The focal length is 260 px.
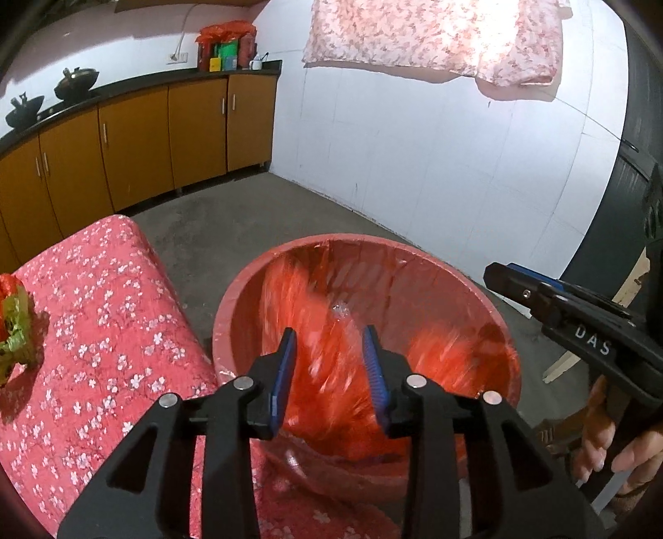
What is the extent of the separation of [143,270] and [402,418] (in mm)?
267

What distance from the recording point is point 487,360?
213 millimetres

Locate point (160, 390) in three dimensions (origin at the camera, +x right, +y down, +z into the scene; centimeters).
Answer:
(-11.6, 8.2, 13.1)

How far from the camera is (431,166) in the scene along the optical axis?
100.5 centimetres

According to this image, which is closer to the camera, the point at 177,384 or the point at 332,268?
the point at 177,384

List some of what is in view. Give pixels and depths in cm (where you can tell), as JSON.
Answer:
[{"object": "red bin", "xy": [414, 265], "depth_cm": 30.5}, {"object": "leftover wrappers", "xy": [14, 327]}, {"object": "flowered counter", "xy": [103, 331]}]

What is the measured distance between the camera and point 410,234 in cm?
123.9

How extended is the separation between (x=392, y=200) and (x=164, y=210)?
1273mm

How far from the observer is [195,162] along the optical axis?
131.0cm

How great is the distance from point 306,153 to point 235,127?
1.648 feet

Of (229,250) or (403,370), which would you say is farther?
(229,250)

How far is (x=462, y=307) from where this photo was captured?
0.877ft

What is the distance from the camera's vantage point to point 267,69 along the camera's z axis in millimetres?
1320

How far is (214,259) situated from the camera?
983 mm

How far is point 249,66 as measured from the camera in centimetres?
131.6

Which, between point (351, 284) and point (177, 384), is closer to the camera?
point (177, 384)

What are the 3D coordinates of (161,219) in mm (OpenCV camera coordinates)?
(-922, -268, 1154)

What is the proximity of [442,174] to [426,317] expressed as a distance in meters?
0.90
